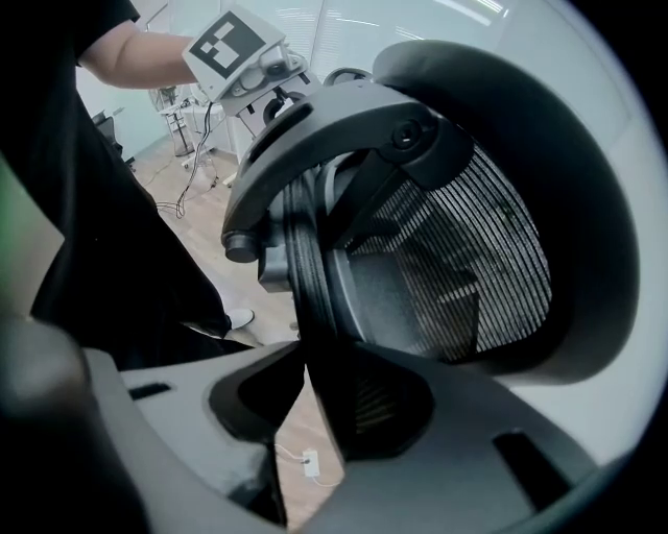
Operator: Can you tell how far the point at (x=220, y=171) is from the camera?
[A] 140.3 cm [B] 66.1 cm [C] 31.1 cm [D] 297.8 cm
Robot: A
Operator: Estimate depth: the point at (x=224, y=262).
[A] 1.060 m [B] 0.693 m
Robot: A
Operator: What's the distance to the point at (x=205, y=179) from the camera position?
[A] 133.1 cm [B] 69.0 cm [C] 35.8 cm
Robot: A
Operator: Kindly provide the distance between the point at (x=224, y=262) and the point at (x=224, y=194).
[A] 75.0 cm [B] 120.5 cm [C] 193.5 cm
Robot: A
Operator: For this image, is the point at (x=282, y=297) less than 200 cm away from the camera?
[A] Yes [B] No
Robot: A
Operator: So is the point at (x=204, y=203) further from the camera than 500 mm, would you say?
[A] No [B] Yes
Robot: B
